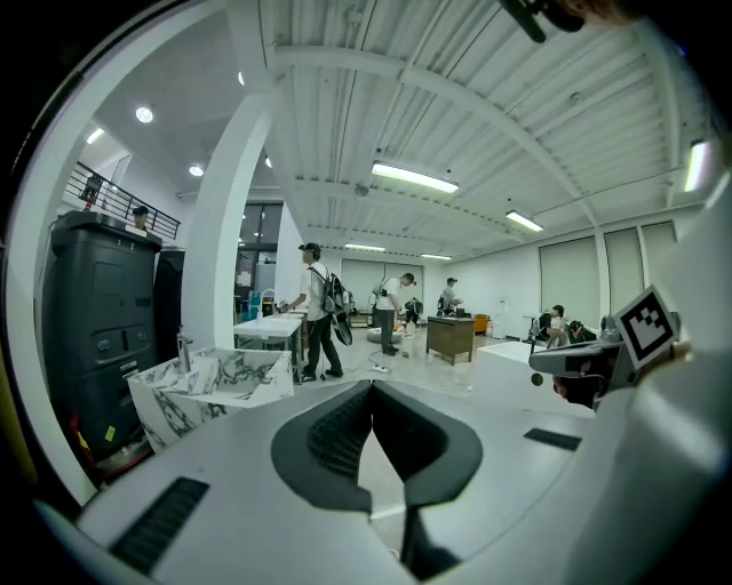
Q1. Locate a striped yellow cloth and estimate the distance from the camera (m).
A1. This image doesn't seem to have a striped yellow cloth in it.

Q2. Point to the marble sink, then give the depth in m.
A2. <217, 384>, 0.56 m

